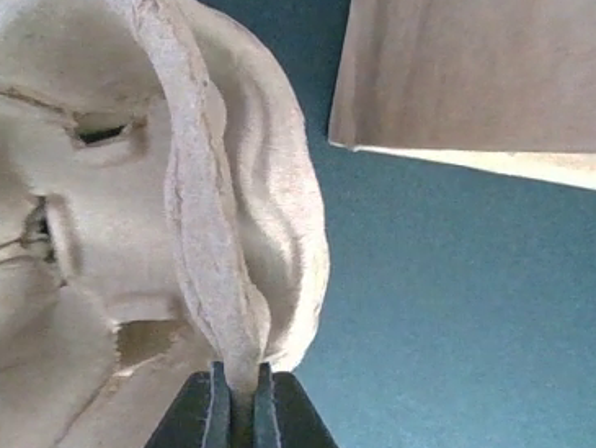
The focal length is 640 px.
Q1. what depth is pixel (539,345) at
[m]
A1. 0.241 m

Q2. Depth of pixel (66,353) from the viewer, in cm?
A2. 14.0 cm

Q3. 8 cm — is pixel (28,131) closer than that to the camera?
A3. no

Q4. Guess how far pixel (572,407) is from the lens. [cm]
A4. 24.6 cm

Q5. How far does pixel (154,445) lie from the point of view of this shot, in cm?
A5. 6.8 cm

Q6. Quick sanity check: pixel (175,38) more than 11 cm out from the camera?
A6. no

